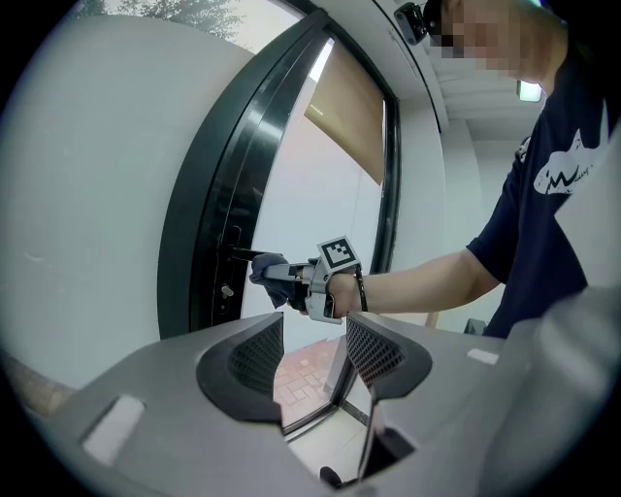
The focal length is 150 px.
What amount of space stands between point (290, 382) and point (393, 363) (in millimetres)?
1253

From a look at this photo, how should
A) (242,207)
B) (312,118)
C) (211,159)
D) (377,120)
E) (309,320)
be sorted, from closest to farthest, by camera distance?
(211,159), (242,207), (312,118), (309,320), (377,120)

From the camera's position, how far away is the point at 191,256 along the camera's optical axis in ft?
0.755

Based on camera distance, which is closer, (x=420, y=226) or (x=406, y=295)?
(x=406, y=295)

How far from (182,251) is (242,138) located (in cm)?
25.9

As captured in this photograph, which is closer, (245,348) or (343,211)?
(245,348)

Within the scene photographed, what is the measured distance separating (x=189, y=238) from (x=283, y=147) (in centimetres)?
33.7

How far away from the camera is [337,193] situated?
0.528 meters

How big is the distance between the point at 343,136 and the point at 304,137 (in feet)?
0.649

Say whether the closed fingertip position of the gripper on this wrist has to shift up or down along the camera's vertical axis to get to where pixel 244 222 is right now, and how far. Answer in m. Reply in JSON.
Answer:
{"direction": "up", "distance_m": 0.109}

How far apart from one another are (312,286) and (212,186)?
0.266 metres

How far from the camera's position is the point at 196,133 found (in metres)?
0.188

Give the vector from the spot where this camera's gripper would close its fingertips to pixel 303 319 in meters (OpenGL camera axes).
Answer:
(-0.039, -0.212, -0.388)

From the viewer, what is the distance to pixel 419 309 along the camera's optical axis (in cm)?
22.4

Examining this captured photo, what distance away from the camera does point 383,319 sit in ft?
0.293

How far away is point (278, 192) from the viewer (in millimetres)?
384

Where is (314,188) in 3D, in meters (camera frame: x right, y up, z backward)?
(0.010, 0.190, -0.458)

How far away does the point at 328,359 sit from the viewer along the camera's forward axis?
0.829 metres

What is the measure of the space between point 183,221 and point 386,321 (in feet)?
1.032

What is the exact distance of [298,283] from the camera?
283 mm

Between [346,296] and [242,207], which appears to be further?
[242,207]

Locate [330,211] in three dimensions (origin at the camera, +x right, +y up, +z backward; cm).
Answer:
(6.7, 13.0, -51.8)

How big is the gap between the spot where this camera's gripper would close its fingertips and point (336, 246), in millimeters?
182

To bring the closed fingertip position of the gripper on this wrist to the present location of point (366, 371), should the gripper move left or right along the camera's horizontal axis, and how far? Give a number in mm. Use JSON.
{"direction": "right", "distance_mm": 33}

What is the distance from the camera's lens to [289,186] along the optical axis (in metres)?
0.401

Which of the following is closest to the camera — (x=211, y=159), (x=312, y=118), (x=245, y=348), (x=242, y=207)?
(x=245, y=348)

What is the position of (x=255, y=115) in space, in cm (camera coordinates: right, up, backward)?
(-13.0, 30.3, -25.9)
